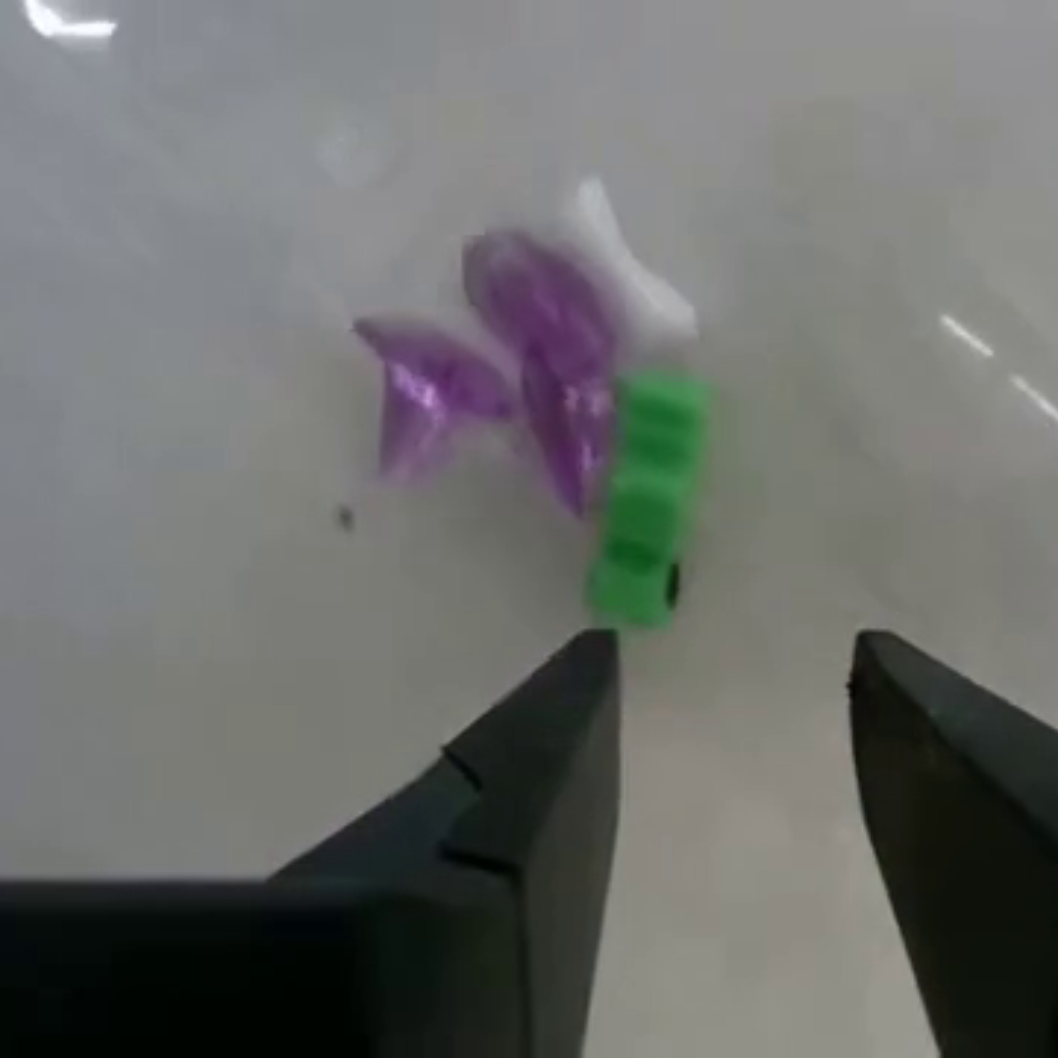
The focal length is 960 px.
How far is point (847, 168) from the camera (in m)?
0.130
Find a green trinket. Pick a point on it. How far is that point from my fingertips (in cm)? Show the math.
Where the fingertips would meet: pixel (760, 683), depth ≈ 10.9 cm
Green trinket: pixel (648, 506), depth ≈ 12.6 cm
Forward = object depth − fingertip depth = 12.6 − 10.9 = 1.7 cm
Right of the fingertips ≈ -1.3 cm
Down from the fingertips ≈ -2.0 cm
Straight-line distance = √(forward² + right² + down²) = √(1.7² + (-1.3)² + (-2.0)²) = 2.9 cm
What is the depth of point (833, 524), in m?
0.136
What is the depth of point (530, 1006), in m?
0.061
